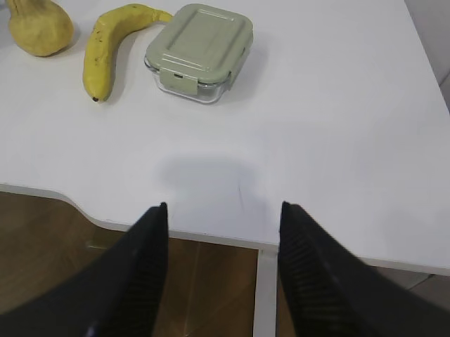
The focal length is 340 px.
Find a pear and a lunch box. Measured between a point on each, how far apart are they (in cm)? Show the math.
Pear: pixel (39, 27), depth ≈ 42.3 cm
Lunch box: pixel (200, 51), depth ≈ 40.1 cm
Offset across the image ≈ 20.1 cm
Depth offset = 42.3 - 40.1 = 2.2 cm
Total distance = √(offset across the image² + depth offset²) = √(20.1² + 2.2²) = 20.2 cm
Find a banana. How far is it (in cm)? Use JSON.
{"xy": [109, 49], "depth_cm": 43.5}
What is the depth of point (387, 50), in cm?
53.4
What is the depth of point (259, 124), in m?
0.42
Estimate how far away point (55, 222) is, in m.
1.23
